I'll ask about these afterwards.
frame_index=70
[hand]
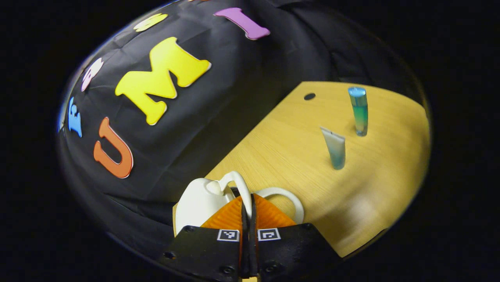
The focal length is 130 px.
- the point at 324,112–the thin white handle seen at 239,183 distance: 36.6 centimetres
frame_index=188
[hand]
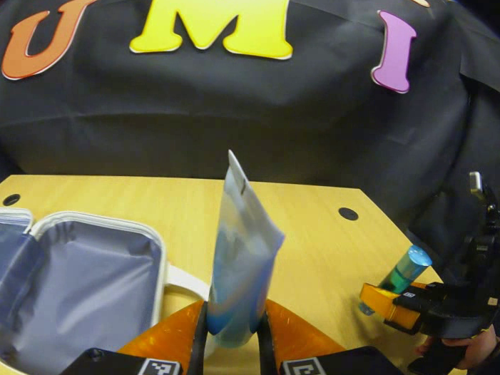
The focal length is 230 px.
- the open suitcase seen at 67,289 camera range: 19.3 centimetres
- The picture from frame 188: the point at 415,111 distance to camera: 48.9 centimetres
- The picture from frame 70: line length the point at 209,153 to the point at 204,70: 36.9 centimetres
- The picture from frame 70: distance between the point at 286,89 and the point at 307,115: 21.3 centimetres
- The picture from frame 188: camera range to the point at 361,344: 20.0 centimetres
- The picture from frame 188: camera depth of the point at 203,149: 48.5 centimetres
